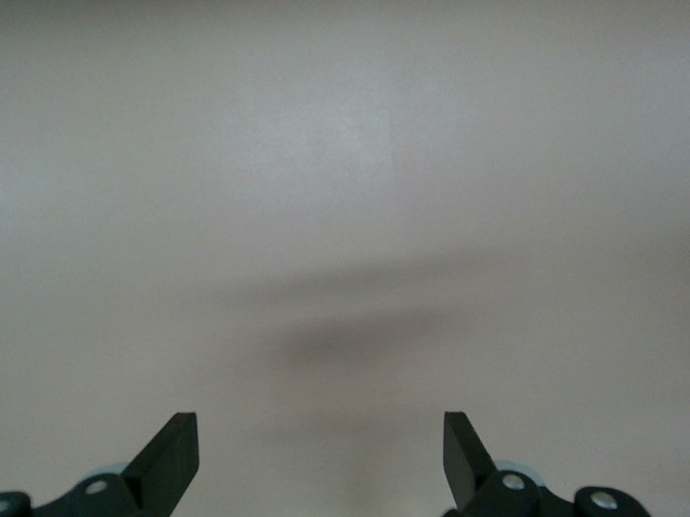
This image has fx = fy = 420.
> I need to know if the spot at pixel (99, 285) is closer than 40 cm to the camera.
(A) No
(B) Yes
A
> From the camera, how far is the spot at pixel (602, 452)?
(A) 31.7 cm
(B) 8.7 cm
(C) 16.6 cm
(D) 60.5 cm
D
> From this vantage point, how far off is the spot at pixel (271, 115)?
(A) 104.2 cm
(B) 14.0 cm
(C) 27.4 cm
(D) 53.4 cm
D
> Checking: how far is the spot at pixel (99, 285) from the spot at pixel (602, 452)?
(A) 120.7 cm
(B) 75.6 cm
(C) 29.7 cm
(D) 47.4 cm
B
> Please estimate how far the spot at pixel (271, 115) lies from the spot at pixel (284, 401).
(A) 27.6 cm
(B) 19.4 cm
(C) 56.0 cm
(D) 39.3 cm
D
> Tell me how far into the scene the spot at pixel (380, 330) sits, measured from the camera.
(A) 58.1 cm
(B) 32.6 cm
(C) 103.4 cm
A
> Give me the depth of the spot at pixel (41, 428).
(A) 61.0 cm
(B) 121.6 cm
A
